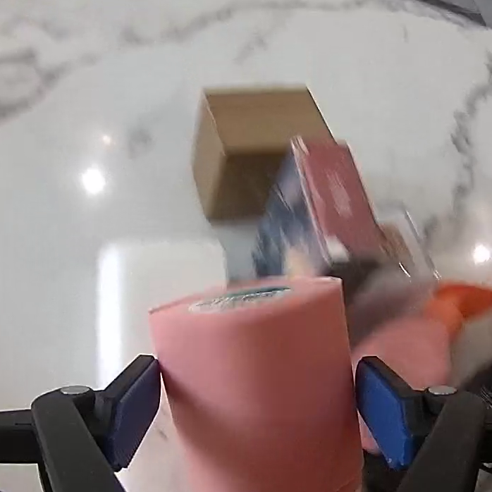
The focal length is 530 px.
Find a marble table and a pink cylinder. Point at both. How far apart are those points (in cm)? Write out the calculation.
Marble table: pixel (14, 89), depth ≈ 31.2 cm
Pink cylinder: pixel (253, 357), depth ≈ 11.9 cm
Difference across the image ≈ 20.7 cm
Depth difference = 31.2 − 11.9 = 19.3 cm
Straight-line distance = √(difference across the image² + depth difference²) = √(20.7² + 19.3²) = 28.3 cm
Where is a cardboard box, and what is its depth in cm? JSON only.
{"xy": [253, 139], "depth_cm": 24.7}
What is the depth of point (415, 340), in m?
0.220
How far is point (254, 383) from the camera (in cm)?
12.0
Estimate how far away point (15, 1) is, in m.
0.368
